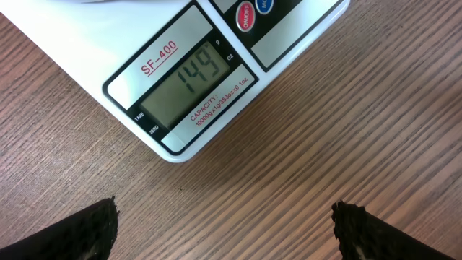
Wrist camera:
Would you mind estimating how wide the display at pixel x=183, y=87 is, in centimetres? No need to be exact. 2 cm
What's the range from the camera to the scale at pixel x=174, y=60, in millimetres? 125 mm
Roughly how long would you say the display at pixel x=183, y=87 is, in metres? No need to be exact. 0.05 m
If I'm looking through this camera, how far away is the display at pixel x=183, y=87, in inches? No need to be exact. 5 in
